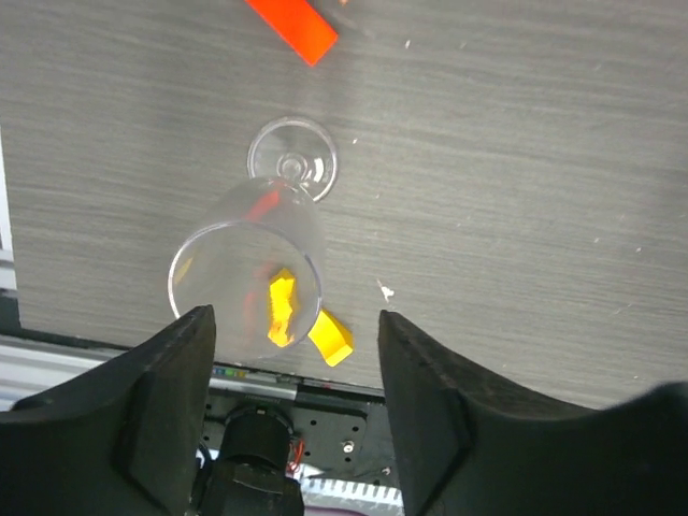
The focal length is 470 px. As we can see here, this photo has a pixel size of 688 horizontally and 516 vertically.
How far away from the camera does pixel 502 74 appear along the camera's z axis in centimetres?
32.9

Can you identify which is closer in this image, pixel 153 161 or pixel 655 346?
pixel 153 161

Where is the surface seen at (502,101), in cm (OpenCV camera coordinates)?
(11.0, -11.0, 33.6)

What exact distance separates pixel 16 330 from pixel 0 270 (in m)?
0.06

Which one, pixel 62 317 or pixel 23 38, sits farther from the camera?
pixel 62 317

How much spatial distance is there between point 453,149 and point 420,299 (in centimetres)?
12.5

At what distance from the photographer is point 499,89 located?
0.33m

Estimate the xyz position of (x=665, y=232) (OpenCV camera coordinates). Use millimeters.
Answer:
(247, -19, 378)

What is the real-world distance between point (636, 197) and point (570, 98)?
3.73 inches

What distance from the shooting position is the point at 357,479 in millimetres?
475

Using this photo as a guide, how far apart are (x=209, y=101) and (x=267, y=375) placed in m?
0.25

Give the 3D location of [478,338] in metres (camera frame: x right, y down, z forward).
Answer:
(0.116, 0.070, 0.414)

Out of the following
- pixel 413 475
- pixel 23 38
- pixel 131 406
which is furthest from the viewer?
pixel 23 38

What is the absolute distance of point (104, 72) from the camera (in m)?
0.32

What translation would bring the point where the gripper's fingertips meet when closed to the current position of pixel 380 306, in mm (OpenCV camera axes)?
(46, 23, 252)

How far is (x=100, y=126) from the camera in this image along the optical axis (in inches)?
13.16

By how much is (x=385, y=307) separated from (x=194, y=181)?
189 millimetres

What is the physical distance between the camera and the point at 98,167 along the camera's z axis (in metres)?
0.35

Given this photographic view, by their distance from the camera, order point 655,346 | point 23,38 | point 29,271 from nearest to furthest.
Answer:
point 23,38, point 29,271, point 655,346

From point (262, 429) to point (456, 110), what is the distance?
0.31 meters

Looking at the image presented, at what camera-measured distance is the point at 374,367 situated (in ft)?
1.39

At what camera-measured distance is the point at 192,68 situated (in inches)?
12.63

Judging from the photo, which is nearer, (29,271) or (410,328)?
(410,328)

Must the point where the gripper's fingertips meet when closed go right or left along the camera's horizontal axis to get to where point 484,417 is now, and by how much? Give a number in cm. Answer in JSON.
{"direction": "right", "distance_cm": 3.5}

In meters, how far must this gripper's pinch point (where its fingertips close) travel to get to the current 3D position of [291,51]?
0.23

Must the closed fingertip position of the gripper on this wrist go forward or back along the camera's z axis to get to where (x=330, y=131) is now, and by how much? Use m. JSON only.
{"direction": "forward", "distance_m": 0.193}

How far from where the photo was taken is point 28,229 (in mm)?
365
